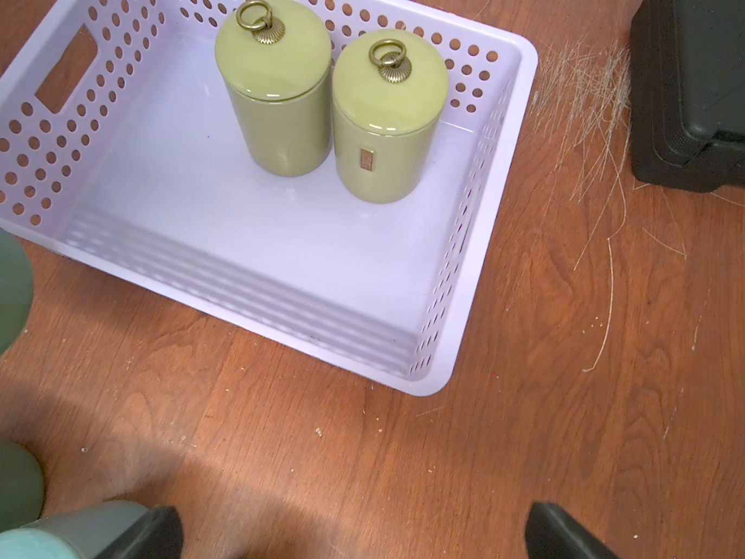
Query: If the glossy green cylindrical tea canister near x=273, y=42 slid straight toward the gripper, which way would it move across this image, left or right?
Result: Right
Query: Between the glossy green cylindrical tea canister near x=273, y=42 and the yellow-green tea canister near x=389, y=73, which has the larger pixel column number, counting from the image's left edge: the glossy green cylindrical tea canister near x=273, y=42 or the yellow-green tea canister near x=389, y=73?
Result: The yellow-green tea canister
